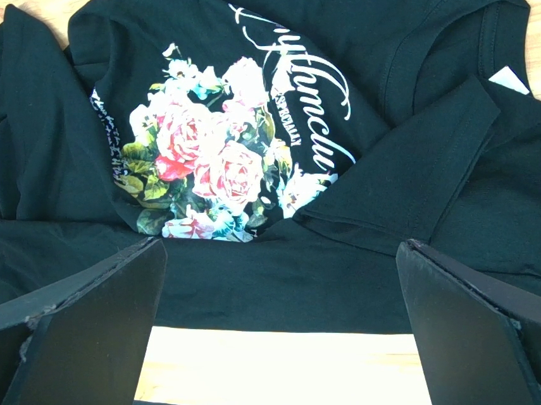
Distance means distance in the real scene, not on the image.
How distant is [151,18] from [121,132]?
0.397 ft

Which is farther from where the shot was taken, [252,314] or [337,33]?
[252,314]

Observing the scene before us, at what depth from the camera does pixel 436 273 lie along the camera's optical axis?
111 millimetres

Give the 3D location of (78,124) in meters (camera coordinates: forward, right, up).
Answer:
(0.414, -0.193, 0.078)

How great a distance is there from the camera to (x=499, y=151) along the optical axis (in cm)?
29.7

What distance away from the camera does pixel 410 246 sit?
13.6 cm

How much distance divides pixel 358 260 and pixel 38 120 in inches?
14.66

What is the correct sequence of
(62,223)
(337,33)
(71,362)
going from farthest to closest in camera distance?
1. (62,223)
2. (337,33)
3. (71,362)

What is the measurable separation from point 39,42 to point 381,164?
0.39 metres

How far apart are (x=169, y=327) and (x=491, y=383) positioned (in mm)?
392

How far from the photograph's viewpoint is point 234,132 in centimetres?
38.6

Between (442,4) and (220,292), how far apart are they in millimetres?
313

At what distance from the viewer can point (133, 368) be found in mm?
123

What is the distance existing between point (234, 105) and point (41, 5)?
10.66 inches

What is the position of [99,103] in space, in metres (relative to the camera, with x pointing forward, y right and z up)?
(0.414, -0.173, 0.100)

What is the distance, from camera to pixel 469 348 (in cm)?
9.2

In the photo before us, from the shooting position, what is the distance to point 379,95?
1.090 ft

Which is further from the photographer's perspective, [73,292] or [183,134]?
[183,134]

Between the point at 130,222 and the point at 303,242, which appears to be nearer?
the point at 303,242

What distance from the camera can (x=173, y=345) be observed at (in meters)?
0.43

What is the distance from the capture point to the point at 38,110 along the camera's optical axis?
0.45 metres

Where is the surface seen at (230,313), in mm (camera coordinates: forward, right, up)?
(396, -38, -107)

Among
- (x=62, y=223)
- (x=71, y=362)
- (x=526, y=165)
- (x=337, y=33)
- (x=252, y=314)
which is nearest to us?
(x=71, y=362)
